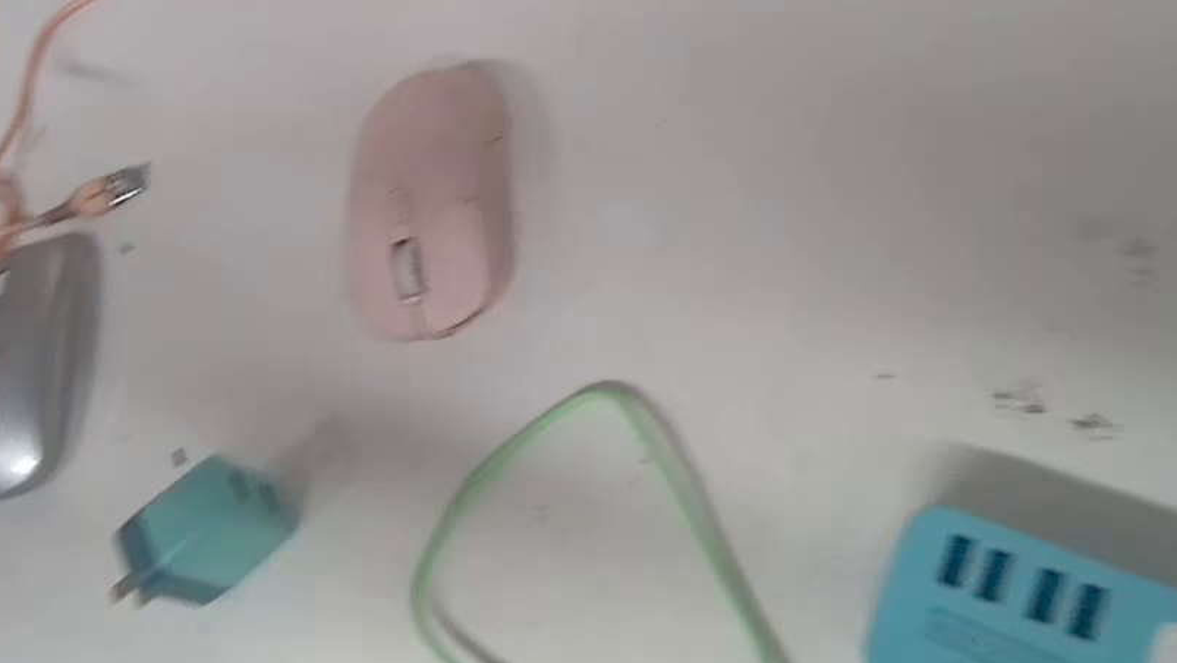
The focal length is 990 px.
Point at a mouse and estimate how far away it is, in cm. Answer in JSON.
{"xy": [427, 213], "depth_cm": 35.3}
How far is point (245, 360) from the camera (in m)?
0.406
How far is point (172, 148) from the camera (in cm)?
46.0
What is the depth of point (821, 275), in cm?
32.6
